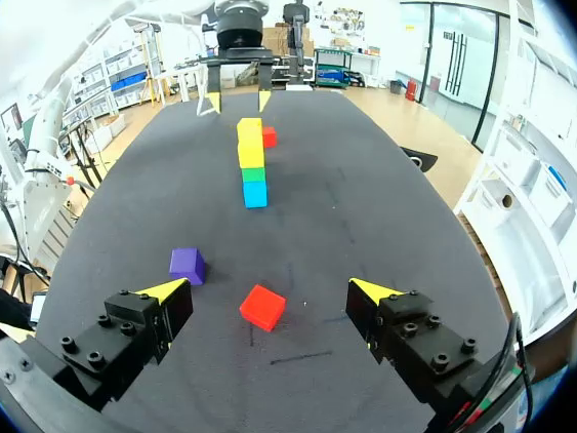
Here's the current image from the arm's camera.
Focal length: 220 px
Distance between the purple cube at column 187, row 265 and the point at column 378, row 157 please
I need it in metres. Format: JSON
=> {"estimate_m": 0.386}
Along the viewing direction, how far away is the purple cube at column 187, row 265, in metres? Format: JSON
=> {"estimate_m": 0.199}
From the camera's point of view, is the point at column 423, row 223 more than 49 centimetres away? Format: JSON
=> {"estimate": false}
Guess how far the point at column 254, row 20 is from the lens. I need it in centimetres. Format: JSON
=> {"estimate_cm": 21.2}
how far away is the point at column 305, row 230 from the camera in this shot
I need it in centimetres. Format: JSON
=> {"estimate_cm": 27.3}
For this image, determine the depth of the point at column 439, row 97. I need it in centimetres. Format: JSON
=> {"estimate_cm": 296.4}
